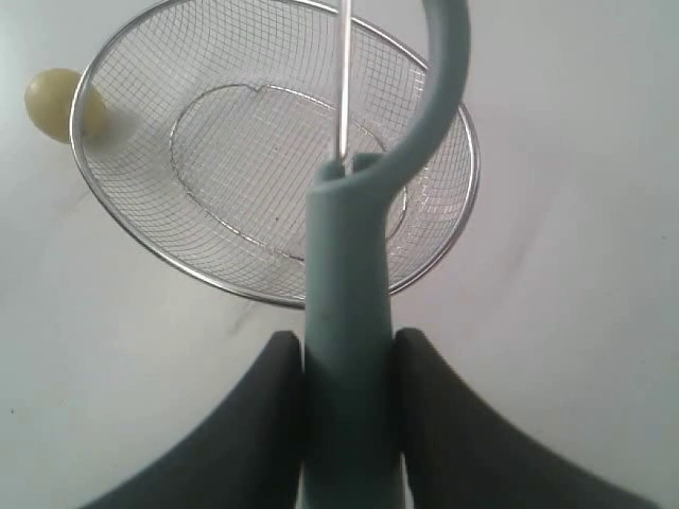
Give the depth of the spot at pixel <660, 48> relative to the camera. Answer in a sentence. It's 16.3in away.
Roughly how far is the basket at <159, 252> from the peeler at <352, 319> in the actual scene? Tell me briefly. Roughly 10.2in in a straight line.
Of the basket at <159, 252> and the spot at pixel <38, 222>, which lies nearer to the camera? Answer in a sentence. I'd say the basket at <159, 252>.
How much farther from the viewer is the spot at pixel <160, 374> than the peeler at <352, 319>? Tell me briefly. Around 10.7in deeper.
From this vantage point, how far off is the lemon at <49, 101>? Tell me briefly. Depth: 16.3in.
